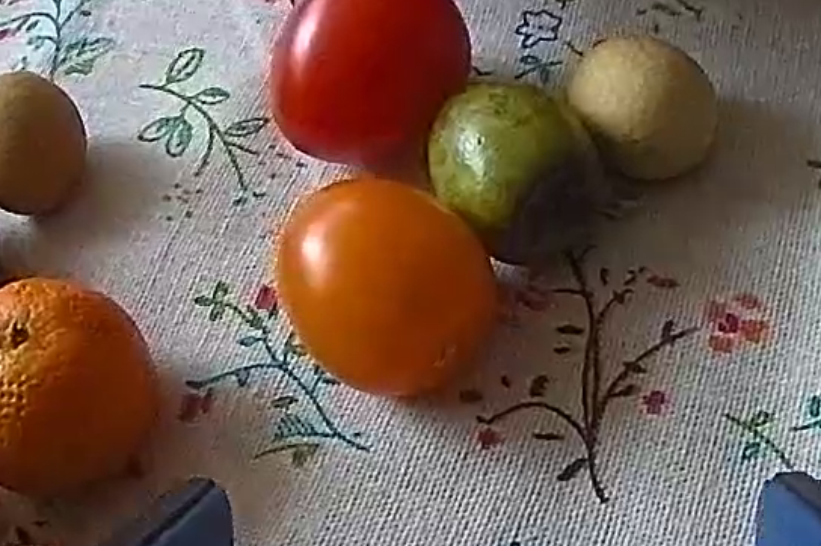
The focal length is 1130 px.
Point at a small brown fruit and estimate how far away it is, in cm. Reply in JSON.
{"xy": [20, 144], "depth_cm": 19.9}
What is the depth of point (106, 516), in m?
0.17
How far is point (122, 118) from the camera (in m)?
0.22
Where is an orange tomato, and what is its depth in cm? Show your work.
Pixel: (387, 284)
Edge pixels: (289, 212), (478, 361)
Size in the image = √((478 - 289)² + (361 - 212)²) = 241 px
True size ≈ 3.8 cm
Depth = focal length · true size / size in the image = 1130 · 3.8 / 241 = 17.8 cm
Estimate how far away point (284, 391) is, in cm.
18.2
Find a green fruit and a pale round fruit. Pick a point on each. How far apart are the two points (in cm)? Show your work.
Green fruit: pixel (515, 171), depth ≈ 17.3 cm
Pale round fruit: pixel (643, 106), depth ≈ 18.3 cm
Offset across the image ≈ 2.4 cm
Depth offset = 18.3 - 17.3 = 1.0 cm
Straight-line distance = √(offset across the image² + depth offset²) = √(2.4² + 1.0²) = 2.6 cm
